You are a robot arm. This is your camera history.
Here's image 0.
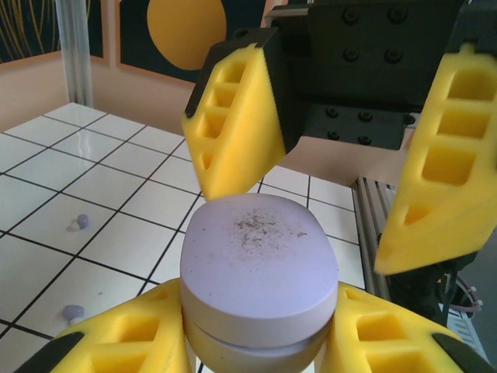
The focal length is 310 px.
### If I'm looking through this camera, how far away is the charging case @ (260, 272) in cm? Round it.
7

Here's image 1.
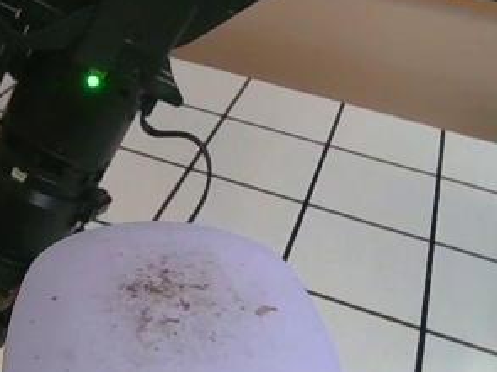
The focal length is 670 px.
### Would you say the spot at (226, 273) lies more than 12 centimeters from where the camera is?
nope

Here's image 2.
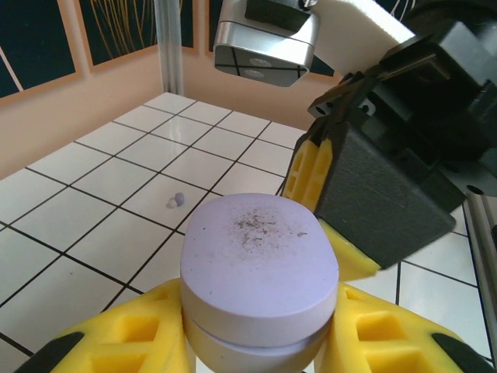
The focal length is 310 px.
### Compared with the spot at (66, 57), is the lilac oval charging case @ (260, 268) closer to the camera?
yep

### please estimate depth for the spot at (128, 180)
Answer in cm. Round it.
51

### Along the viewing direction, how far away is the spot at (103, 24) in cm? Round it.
59

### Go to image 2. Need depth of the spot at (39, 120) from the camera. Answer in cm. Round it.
53

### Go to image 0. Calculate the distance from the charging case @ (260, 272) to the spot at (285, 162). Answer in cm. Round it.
72

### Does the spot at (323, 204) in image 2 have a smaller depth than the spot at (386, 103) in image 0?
yep

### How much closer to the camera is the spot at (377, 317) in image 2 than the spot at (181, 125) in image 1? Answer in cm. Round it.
55

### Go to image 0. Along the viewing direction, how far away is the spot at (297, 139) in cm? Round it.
17

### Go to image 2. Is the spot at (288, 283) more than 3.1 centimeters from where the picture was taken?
yep

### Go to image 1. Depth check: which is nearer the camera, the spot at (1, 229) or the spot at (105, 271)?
spot at (105, 271)

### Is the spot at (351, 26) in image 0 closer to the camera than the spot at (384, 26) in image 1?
yep

